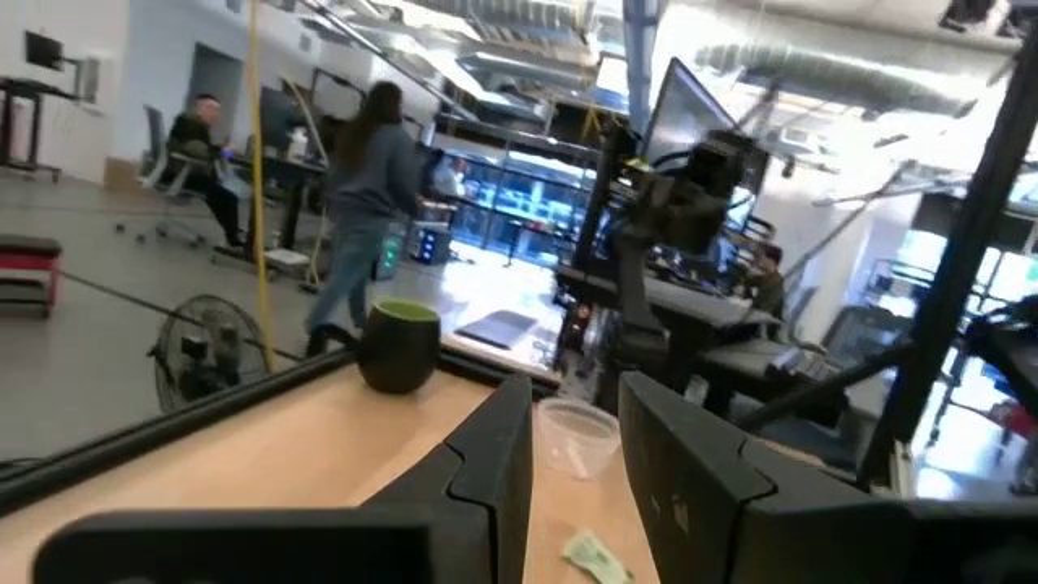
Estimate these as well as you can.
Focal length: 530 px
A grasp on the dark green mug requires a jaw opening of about 98 mm.
